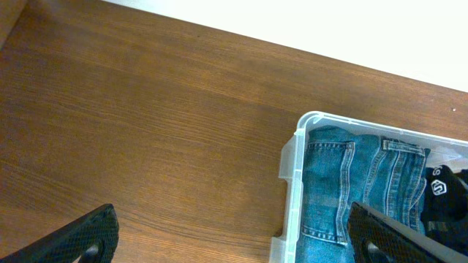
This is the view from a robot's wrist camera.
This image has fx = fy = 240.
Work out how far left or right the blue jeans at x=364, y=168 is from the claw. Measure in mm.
Right: 188 mm.

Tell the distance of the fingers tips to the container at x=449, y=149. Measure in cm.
42.2 cm.

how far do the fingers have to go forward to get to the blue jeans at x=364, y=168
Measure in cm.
21.3 cm.

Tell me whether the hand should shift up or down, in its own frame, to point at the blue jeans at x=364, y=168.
Down.

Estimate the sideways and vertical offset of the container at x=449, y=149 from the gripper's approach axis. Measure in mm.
Right: 328 mm; down: 109 mm.

